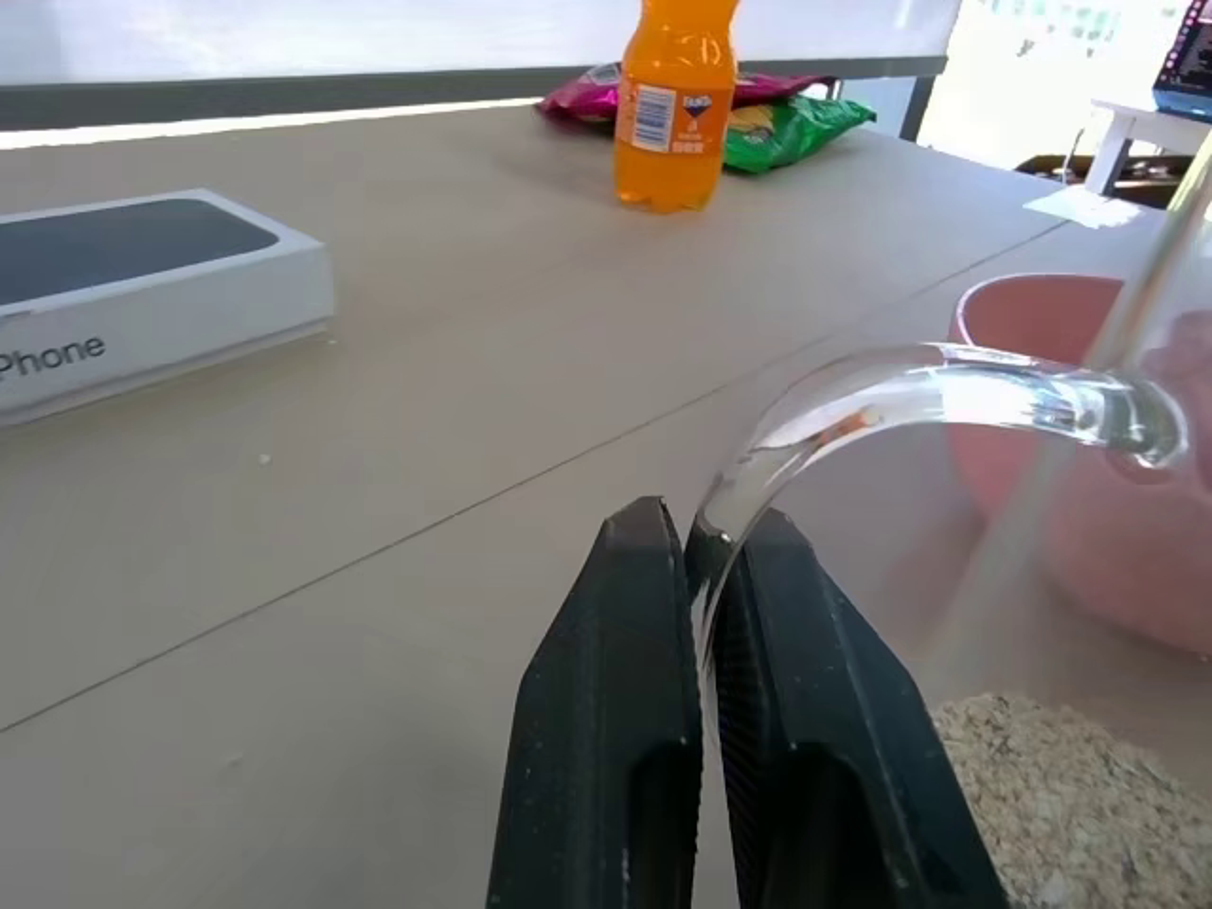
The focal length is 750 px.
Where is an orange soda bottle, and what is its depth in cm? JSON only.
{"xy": [678, 65], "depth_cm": 38.9}
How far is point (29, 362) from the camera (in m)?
0.20
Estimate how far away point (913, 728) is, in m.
0.06
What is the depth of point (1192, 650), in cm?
17.3
